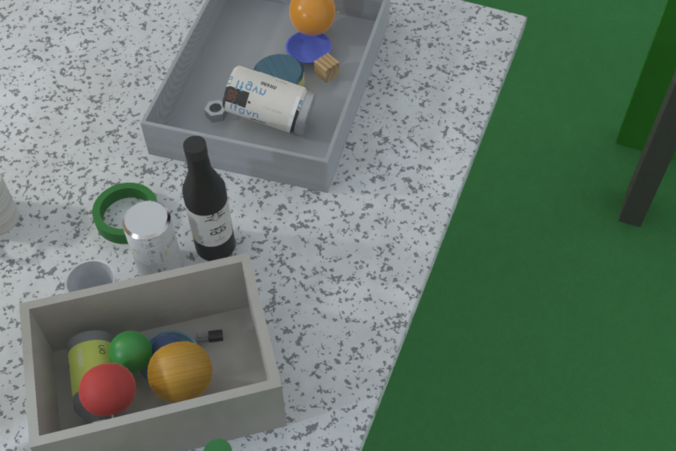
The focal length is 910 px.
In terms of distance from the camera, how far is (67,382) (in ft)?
4.05

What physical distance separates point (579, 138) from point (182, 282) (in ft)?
4.70

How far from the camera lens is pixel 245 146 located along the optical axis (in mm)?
1383

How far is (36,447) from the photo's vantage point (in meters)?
1.06

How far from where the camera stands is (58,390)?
1228 mm

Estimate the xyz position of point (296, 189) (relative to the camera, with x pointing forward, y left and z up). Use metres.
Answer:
(1.426, 0.064, 0.057)

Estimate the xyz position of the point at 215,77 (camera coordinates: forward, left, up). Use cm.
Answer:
(156.2, 21.0, 25.2)

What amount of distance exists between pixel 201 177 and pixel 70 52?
545 millimetres

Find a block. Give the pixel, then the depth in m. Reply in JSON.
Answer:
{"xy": [327, 68], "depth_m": 1.532}

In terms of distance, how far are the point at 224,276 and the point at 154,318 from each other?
123 millimetres

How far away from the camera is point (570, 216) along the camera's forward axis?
7.206 ft

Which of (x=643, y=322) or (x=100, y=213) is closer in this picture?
(x=100, y=213)

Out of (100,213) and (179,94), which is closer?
(100,213)

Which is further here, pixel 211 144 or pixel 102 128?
pixel 102 128

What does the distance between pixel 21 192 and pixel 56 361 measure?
0.32 meters

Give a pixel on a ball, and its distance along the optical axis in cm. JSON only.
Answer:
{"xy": [130, 351], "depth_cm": 117.1}

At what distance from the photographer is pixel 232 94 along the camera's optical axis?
1.43 metres

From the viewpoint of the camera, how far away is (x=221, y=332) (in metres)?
1.26

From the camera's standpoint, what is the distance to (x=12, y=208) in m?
1.37
